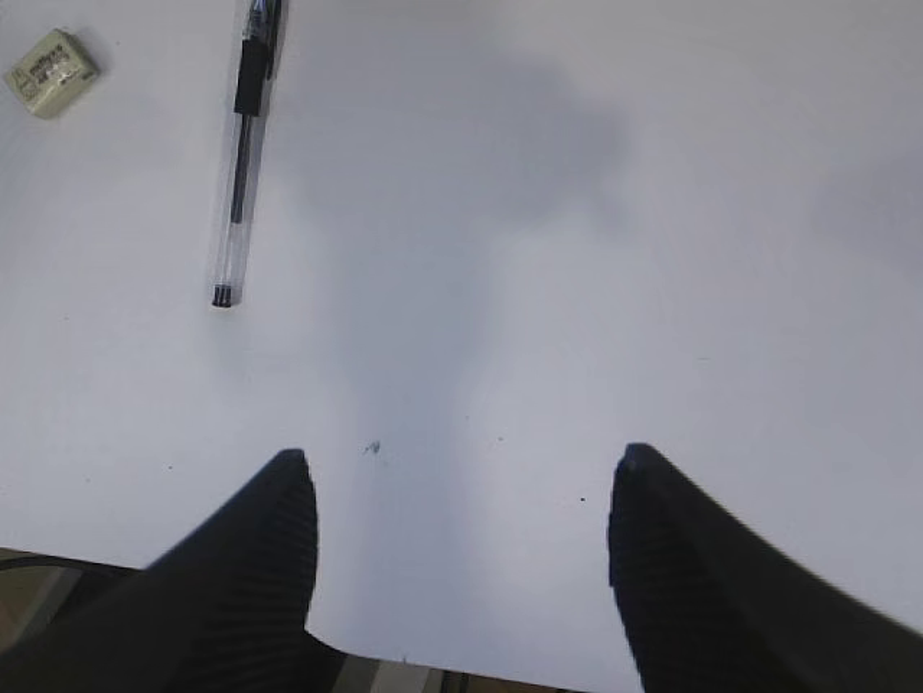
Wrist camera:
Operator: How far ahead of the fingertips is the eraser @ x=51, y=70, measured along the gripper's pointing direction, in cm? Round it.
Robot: 22
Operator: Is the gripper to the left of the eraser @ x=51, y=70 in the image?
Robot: Nope.
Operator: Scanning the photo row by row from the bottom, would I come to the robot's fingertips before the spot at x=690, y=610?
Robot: Nope.
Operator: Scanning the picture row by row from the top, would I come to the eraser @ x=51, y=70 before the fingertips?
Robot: Yep.
